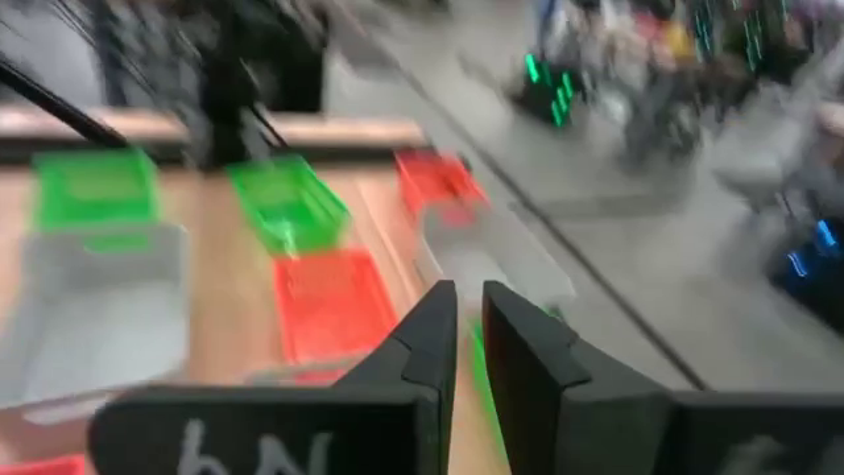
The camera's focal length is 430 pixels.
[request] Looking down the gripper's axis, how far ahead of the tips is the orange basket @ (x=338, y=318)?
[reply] The orange basket @ (x=338, y=318): 32.8 cm.
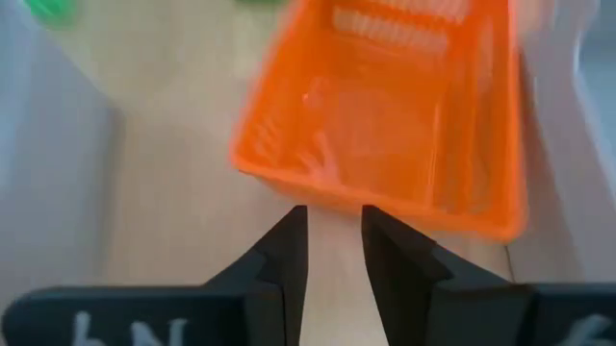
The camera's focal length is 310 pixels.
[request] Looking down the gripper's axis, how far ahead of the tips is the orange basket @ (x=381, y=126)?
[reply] The orange basket @ (x=381, y=126): 10.8 cm.
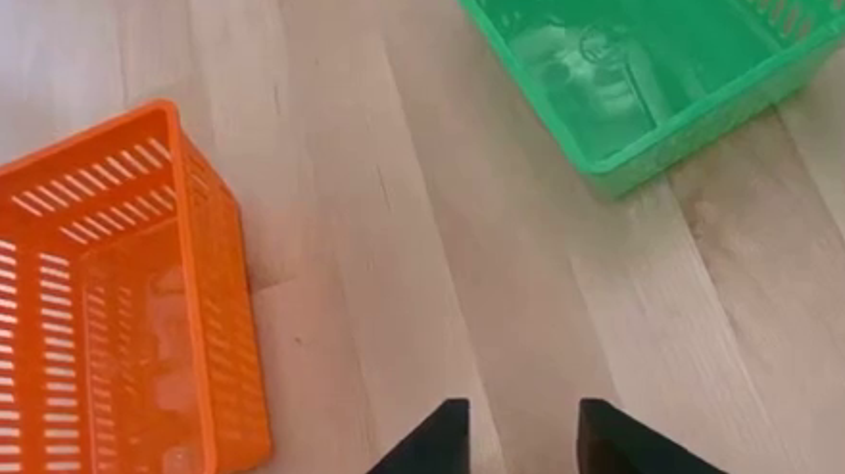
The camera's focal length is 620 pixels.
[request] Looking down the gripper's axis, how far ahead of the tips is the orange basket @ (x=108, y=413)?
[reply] The orange basket @ (x=108, y=413): 14.9 cm.
